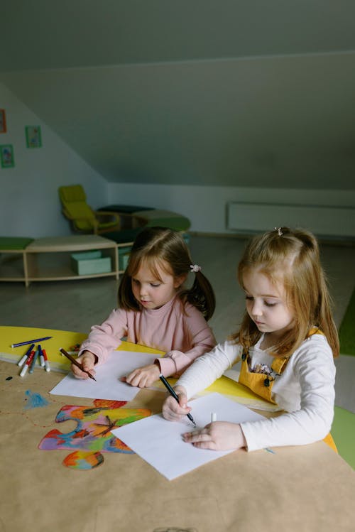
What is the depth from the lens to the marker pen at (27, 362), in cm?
149.2
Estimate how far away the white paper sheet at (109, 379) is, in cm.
139.7
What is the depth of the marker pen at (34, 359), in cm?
150.4
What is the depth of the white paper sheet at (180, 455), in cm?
111.0
